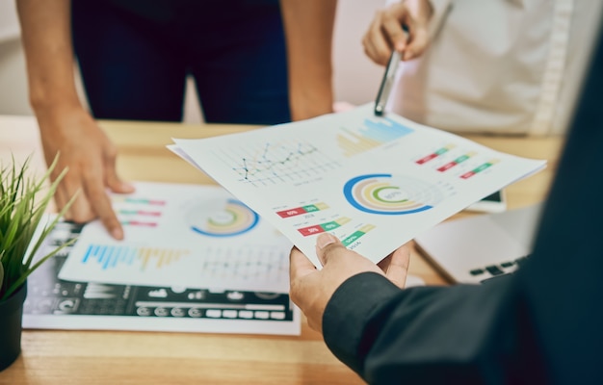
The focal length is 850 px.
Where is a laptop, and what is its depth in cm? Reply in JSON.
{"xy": [481, 244], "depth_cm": 86.2}
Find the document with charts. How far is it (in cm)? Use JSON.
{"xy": [353, 176], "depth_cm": 76.3}
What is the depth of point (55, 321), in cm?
74.1
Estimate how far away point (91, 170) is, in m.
0.89
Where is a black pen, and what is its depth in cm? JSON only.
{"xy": [386, 83], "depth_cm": 91.4}
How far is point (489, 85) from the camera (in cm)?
108.2
